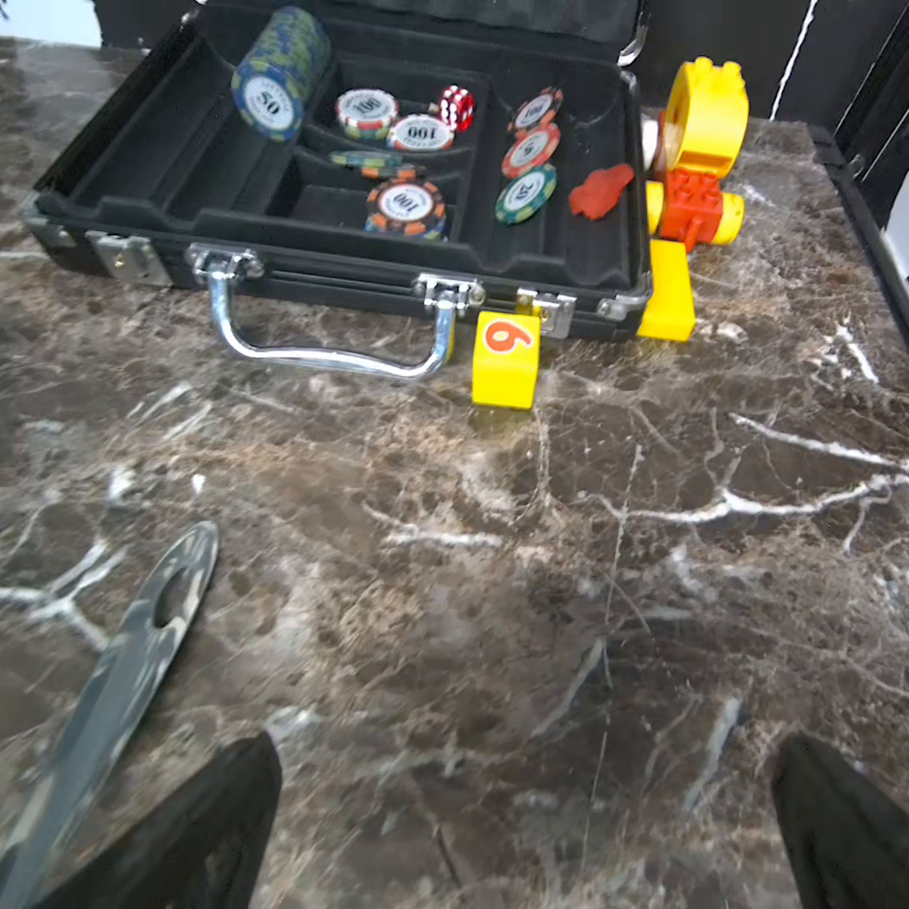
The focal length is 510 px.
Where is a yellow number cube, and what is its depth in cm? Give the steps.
Pixel: (504, 358)
Edges: (473, 352), (539, 359)
Size in pixels = sqrt((539 - 473)**2 + (359 - 352)**2) = 66 px
Physical size ~ 2.8 cm
Distance = focal length * physical size / size in pixels = 510 * 2.8 / 66 = 21.6 cm
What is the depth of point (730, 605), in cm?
20.7
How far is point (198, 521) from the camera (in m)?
0.198
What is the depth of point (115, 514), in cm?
19.4
